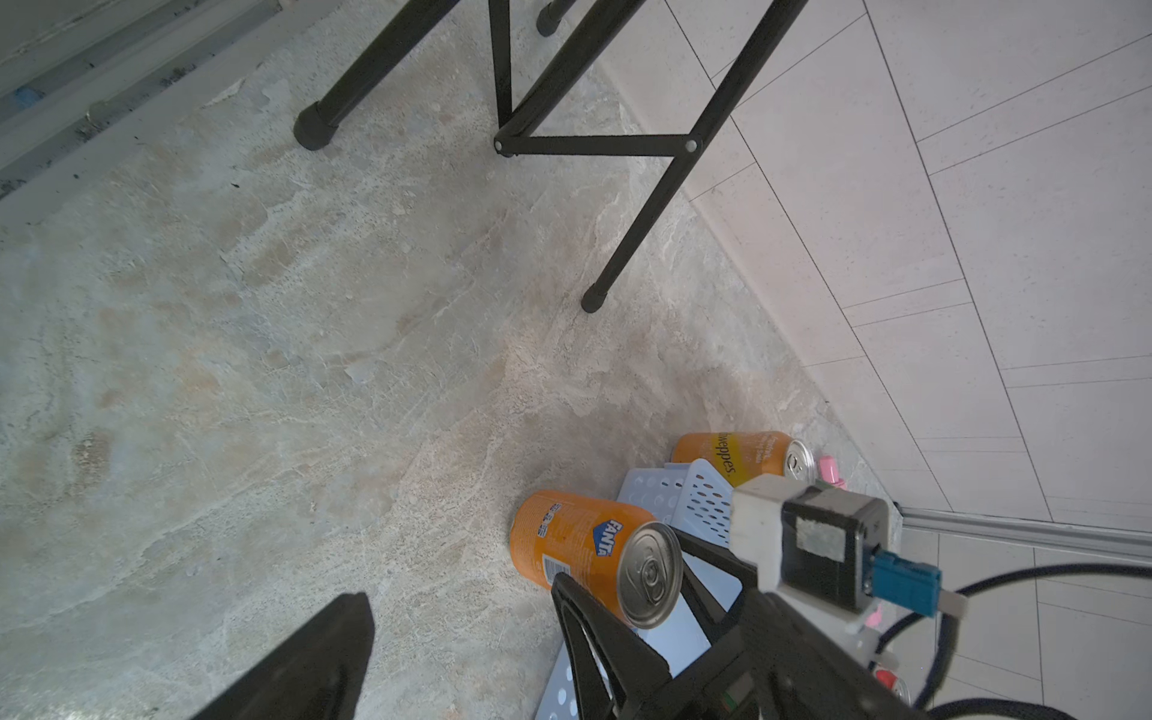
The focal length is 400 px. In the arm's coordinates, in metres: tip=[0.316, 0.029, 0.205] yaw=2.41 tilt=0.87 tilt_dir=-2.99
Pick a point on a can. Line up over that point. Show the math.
Can: at (602, 541)
Spot straight below the gripper: (370, 511)
Gap right in the picture ≈ 0.098 m
Gap up in the picture ≈ -0.013 m
Picture right, in the arm's axes = (cos(yaw), sin(yaw)) = (cos(2.41), sin(2.41)) = (-0.744, 0.668)
Picture up, in the arm's axes = (-sin(yaw), cos(yaw)) = (-0.668, -0.744)
Move = gap right × picture right + gap up × picture up = 0.098 × (-0.744, 0.668) + (-0.013) × (-0.668, -0.744) = (-0.064, 0.075) m
Goal = tip + move = (0.316, 0.029) + (-0.064, 0.075) = (0.252, 0.104) m
Length of the move = √((-0.064)² + 0.075²) = 0.099 m
Lined up before moving (within 0.02 m)? 0.099 ≥ 0.02, so no
